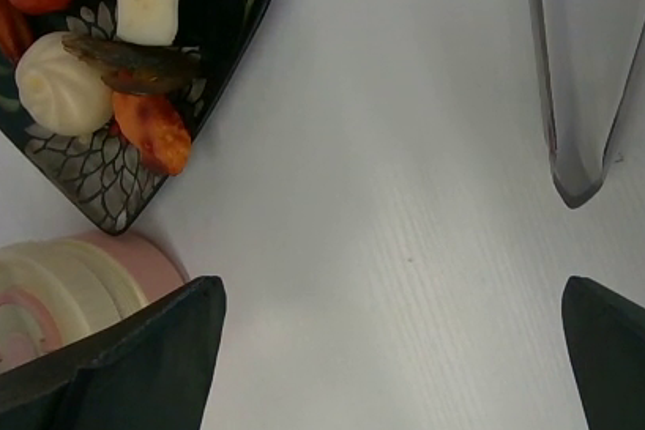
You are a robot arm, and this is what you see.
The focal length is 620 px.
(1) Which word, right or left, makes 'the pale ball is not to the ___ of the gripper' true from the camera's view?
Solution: right
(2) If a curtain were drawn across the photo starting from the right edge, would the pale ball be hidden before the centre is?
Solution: no
